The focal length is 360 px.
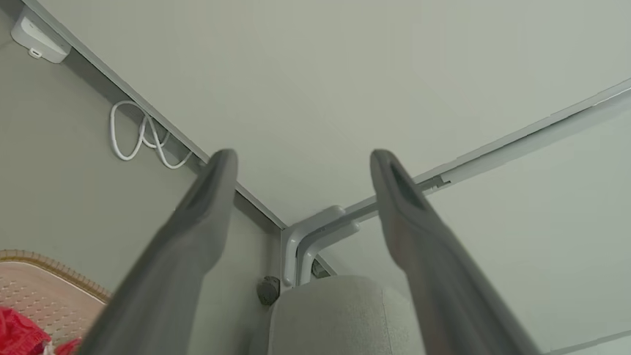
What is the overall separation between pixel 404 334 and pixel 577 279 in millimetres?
887

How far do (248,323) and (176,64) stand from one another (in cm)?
58.0

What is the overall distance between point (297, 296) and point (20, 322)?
44.2 cm

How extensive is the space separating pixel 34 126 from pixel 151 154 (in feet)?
0.769

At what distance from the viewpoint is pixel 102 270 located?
60.4 centimetres

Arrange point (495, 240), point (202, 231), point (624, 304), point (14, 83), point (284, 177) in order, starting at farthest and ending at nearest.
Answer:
point (624, 304) > point (495, 240) > point (284, 177) > point (14, 83) > point (202, 231)

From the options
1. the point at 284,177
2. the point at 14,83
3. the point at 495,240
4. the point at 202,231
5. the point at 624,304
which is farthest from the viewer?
the point at 624,304

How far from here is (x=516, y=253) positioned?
3.557ft

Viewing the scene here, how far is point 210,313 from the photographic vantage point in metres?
0.758

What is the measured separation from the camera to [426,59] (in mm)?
667

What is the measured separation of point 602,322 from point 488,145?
108.3cm

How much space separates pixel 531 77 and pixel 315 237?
66.0 centimetres

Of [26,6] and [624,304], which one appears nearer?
[26,6]

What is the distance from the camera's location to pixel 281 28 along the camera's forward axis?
625mm

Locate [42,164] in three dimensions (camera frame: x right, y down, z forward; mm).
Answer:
(-450, -20, 582)

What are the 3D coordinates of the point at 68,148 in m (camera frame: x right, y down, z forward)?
(-0.442, -0.051, 0.631)

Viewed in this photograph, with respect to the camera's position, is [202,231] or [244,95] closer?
[202,231]

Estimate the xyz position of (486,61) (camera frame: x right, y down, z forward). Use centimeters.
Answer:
(33.3, -22.5, 66.9)

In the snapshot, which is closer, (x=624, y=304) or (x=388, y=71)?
(x=388, y=71)

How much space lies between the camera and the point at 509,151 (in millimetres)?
823

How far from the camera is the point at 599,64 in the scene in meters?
0.672

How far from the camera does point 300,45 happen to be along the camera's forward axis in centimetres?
64.7

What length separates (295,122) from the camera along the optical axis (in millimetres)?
765
